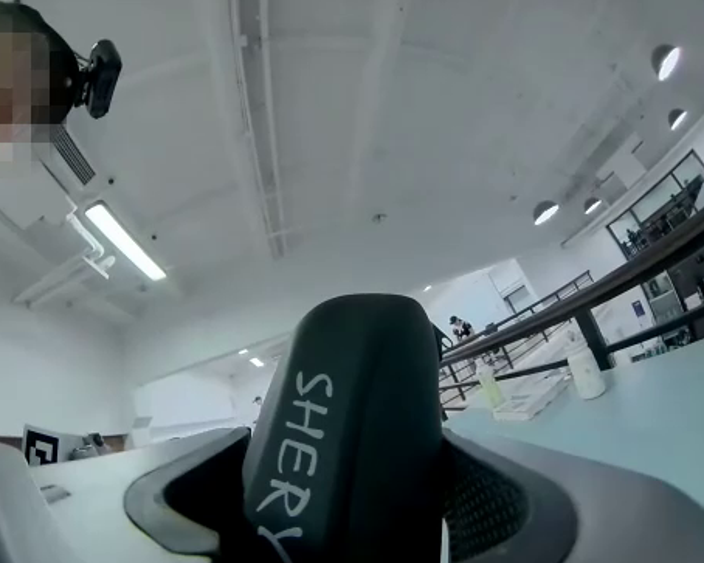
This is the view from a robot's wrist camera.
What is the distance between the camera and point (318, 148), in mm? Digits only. 2755
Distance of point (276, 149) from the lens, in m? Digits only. 2.324
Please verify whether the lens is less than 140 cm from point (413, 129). no
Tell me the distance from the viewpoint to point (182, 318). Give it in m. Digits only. 3.199
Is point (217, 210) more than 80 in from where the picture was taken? yes
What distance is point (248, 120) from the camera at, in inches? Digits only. 73.9
